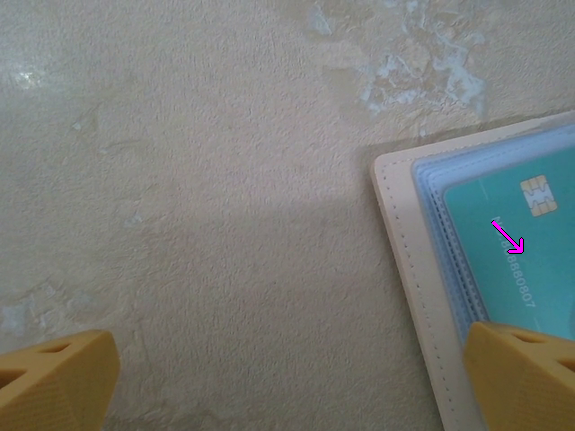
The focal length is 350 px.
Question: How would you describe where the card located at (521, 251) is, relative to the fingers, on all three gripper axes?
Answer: right 2.7 inches, up 0.7 inches, forward 0.7 inches

